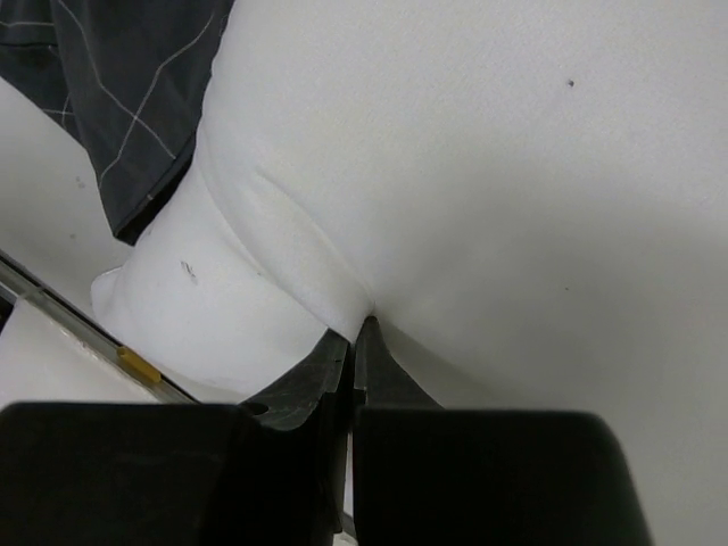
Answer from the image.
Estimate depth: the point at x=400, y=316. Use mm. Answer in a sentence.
The depth of the point at x=400, y=316 is 153mm.
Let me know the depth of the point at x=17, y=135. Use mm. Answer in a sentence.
Looking through the camera, the point at x=17, y=135 is about 317mm away.
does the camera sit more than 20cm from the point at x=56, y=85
yes
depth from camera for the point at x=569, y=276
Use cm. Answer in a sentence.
From the lens, the point at x=569, y=276 is about 14.8cm away.
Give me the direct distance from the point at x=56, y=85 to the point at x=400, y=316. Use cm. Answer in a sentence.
The actual distance between the point at x=56, y=85 and the point at x=400, y=316 is close to 30.6cm.
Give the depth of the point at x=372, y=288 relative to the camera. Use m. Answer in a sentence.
Seen from the camera, the point at x=372, y=288 lies at a depth of 0.151m.
